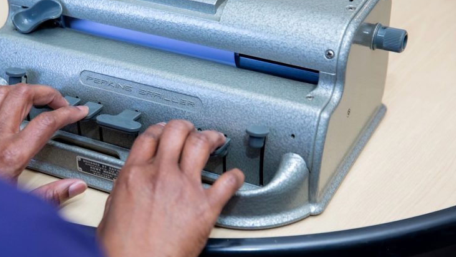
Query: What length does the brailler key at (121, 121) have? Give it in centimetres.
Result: 4.4
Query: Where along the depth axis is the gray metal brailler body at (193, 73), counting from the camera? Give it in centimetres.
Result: 108.4
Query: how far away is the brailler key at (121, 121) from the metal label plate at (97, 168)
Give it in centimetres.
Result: 5.3
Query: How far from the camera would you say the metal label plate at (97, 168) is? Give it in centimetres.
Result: 108.8
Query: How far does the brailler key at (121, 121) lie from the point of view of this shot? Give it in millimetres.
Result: 1070
